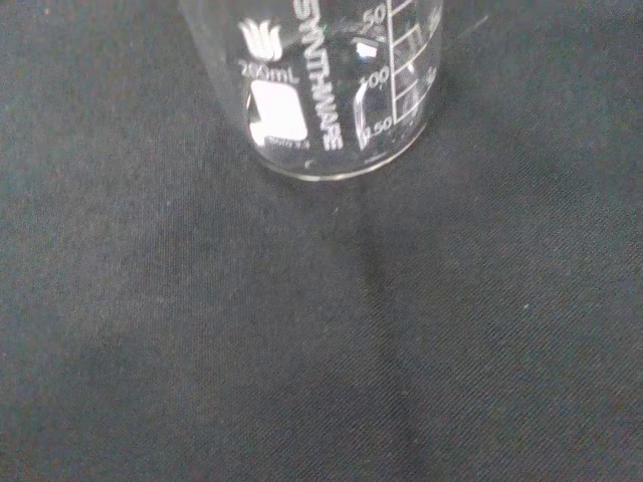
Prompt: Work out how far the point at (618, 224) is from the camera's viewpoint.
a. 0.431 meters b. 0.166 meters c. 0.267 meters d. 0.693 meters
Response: b. 0.166 meters

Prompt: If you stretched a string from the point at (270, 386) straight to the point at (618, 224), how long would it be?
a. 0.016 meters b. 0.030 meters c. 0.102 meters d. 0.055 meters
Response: c. 0.102 meters

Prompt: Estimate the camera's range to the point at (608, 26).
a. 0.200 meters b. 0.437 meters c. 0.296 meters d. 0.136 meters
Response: a. 0.200 meters

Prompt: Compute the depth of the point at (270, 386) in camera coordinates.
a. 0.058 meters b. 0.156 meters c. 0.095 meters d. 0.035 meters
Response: b. 0.156 meters

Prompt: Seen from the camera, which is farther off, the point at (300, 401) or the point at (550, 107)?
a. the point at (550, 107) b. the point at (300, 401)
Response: a. the point at (550, 107)

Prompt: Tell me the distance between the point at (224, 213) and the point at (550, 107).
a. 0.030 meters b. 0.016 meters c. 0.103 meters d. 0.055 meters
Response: c. 0.103 meters

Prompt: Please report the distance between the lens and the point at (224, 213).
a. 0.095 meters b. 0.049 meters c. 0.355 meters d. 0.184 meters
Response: d. 0.184 meters

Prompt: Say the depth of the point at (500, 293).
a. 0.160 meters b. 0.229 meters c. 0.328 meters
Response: a. 0.160 meters

